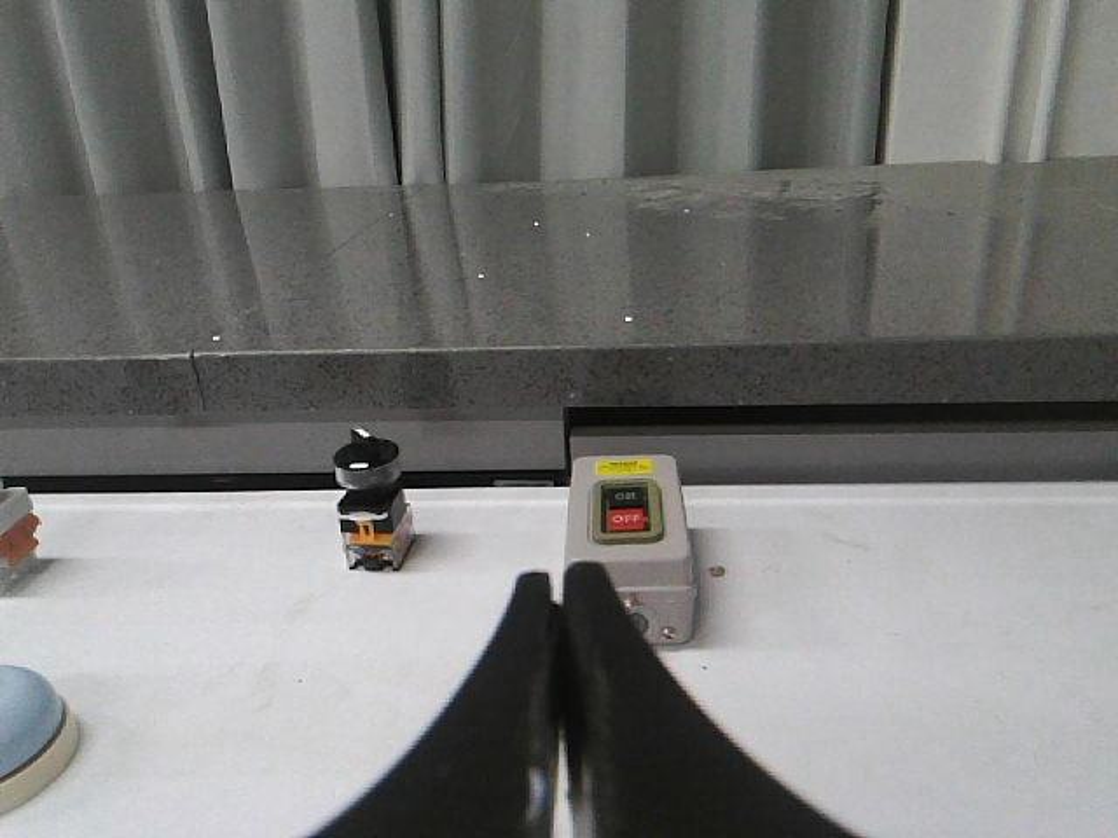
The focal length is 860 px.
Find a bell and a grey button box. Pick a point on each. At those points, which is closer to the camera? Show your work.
Bell: at (27, 734), depth ≈ 33.6 cm
Grey button box: at (629, 545), depth ≈ 38.8 cm
Comparison: 33.6 < 38.8
Answer: bell
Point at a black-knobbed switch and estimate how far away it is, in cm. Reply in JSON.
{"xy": [369, 503], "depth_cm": 44.8}
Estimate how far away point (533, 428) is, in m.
0.535
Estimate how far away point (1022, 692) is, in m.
0.360
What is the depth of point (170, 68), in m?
1.060
